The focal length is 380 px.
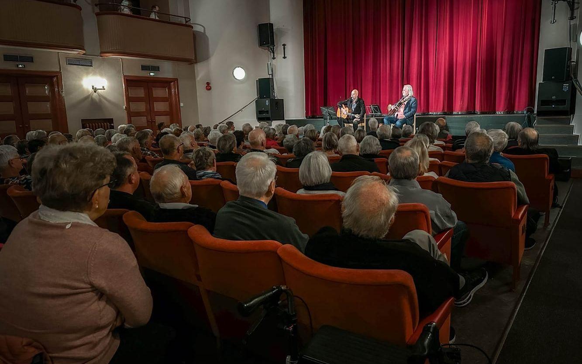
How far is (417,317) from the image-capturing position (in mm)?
1264

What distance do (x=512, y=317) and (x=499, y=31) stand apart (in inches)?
340

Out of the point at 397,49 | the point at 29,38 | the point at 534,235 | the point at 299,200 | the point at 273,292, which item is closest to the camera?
the point at 273,292

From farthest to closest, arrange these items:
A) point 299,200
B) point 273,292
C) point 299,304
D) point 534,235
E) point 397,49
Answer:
point 397,49 → point 534,235 → point 299,200 → point 299,304 → point 273,292

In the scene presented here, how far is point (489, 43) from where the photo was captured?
9086 mm

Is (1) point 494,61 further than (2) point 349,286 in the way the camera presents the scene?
Yes

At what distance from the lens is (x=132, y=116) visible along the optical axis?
11.5 metres

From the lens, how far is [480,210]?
8.32 ft

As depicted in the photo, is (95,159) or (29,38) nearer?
(95,159)

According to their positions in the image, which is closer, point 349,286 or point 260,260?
point 349,286

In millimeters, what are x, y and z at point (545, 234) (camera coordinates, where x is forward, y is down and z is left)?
(3482, 478, -2311)

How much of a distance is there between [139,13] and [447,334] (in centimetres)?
1344

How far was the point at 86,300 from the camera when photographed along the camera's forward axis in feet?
3.80

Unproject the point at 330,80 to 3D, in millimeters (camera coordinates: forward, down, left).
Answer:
(12047, -3207, -1236)

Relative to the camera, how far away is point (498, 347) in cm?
196

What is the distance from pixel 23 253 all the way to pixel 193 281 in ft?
2.52

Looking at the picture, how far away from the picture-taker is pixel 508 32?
8.70 m

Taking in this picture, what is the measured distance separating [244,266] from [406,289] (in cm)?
62

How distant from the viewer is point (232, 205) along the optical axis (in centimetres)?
188

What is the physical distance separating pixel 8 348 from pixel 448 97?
10551mm

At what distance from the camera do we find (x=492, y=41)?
905 centimetres

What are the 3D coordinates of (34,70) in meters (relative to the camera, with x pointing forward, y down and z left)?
(9.60, -2.80, 6.43)

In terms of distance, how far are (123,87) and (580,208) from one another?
434 inches
